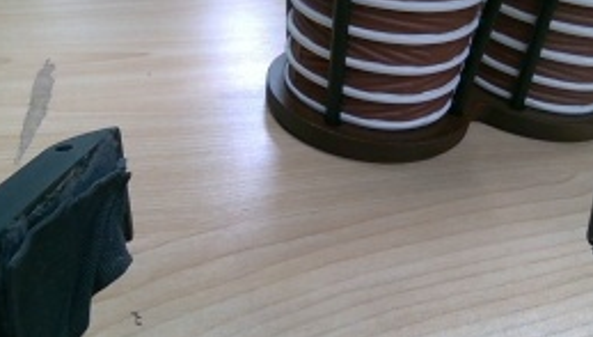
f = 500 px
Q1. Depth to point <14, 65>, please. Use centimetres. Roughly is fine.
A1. 27 cm

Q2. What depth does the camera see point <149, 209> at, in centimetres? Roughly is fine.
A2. 19 cm

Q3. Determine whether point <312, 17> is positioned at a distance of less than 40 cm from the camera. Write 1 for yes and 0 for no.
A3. 1

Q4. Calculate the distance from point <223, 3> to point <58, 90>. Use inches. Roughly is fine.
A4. 6 in

